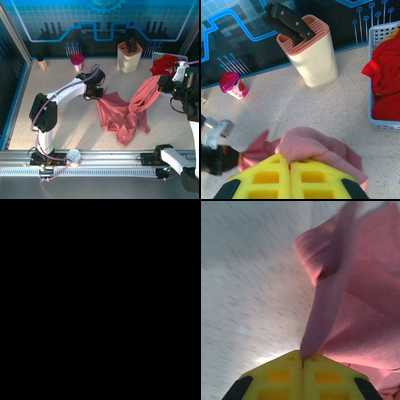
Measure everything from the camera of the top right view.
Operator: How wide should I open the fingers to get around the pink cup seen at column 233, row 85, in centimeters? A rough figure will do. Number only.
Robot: 8
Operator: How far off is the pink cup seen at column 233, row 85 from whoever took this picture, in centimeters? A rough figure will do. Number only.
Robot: 64
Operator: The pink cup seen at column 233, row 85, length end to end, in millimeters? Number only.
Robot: 125
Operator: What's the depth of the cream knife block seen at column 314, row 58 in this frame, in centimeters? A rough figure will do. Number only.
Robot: 45
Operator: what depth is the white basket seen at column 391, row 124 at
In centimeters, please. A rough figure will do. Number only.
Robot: 36
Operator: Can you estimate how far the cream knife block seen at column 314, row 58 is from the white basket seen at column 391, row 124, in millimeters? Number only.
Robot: 250
